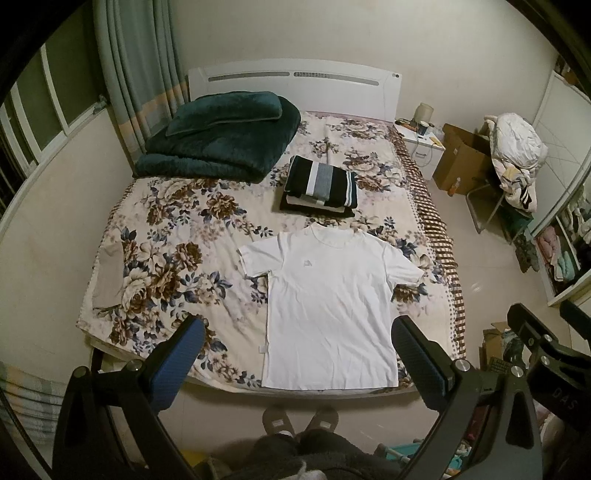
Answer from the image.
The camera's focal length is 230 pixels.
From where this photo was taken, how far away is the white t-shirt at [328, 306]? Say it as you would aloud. Eighty centimetres
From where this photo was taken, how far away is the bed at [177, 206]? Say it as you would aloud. One hundred seven centimetres
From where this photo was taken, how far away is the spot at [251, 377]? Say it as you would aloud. Sixty-two centimetres
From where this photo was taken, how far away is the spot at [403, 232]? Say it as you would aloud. One hundred one centimetres
